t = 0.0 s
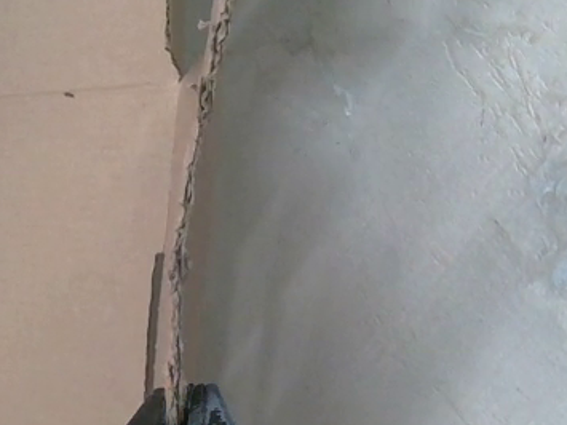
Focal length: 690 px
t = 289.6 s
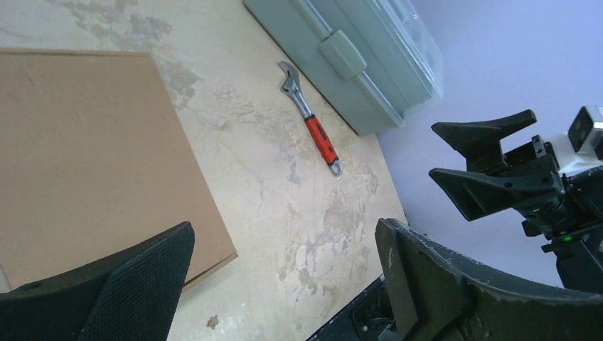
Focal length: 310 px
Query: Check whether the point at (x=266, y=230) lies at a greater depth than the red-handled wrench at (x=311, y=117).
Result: nope
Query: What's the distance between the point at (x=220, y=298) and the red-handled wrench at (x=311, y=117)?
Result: The real-world distance between the point at (x=220, y=298) and the red-handled wrench at (x=311, y=117) is approximately 37.4 cm.
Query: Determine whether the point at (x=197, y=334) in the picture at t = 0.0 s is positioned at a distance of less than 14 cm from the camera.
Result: nope
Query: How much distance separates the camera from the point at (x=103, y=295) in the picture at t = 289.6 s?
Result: The point at (x=103, y=295) in the picture at t = 289.6 s sits 7.7 cm from the camera.
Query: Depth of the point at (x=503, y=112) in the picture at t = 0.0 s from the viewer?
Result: The camera depth at the point at (x=503, y=112) in the picture at t = 0.0 s is 30.5 cm.
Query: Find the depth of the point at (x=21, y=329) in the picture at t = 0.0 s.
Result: Looking through the camera, the point at (x=21, y=329) in the picture at t = 0.0 s is about 29.7 cm away.
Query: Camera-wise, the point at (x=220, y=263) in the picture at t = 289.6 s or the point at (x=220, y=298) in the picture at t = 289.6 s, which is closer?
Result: Of the point at (x=220, y=263) in the picture at t = 289.6 s and the point at (x=220, y=298) in the picture at t = 289.6 s, nearest the camera position is the point at (x=220, y=263) in the picture at t = 289.6 s.
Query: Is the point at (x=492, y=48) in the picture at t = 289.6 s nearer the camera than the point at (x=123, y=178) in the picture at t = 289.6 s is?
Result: nope
